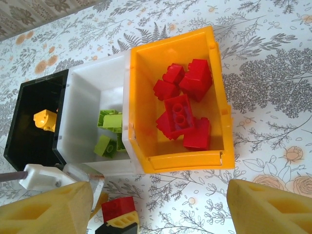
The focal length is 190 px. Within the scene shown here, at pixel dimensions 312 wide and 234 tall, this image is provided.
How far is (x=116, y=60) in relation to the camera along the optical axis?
297 millimetres

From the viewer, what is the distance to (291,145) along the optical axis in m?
0.240

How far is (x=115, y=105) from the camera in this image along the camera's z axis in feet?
1.182

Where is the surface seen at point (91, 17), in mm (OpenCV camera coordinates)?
(-167, -253, 481)

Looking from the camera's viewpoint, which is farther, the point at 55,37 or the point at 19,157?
the point at 55,37

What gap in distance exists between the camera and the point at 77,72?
323mm

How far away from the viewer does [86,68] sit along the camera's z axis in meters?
0.314

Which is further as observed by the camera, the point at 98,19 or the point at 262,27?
the point at 98,19

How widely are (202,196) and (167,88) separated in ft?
0.534

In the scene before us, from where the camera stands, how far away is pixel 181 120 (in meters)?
0.250

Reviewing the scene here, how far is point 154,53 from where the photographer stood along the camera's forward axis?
0.925ft

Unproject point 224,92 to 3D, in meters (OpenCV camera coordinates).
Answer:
(0.075, -0.028, 0.214)

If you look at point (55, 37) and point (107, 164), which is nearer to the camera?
point (107, 164)

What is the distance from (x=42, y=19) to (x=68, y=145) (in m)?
0.517

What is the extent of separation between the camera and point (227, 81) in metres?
0.298

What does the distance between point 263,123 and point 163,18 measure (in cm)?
28.3

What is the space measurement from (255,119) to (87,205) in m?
0.248
